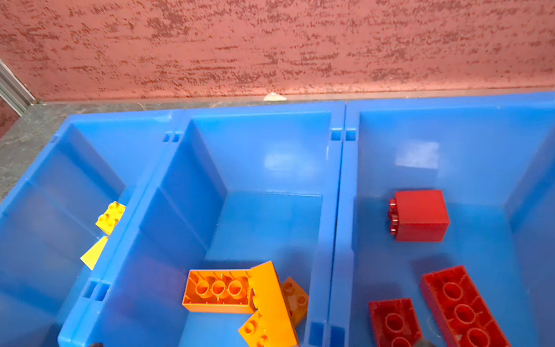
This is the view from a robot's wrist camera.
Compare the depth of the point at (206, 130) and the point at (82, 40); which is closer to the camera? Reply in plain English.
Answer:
Between the point at (206, 130) and the point at (82, 40), the lens is nearest to the point at (206, 130).
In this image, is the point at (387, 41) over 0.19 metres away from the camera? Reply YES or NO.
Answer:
YES
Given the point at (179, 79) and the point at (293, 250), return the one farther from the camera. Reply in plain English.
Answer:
Of the pair the point at (179, 79) and the point at (293, 250), the one farther out is the point at (179, 79).
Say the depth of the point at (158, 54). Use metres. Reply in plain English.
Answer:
The camera is separated from the point at (158, 54) by 0.489 metres.
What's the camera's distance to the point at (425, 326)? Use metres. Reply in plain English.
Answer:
The depth of the point at (425, 326) is 0.249 metres.
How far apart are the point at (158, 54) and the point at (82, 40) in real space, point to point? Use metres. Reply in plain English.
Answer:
The real-world distance between the point at (158, 54) and the point at (82, 40) is approximately 0.141 metres.
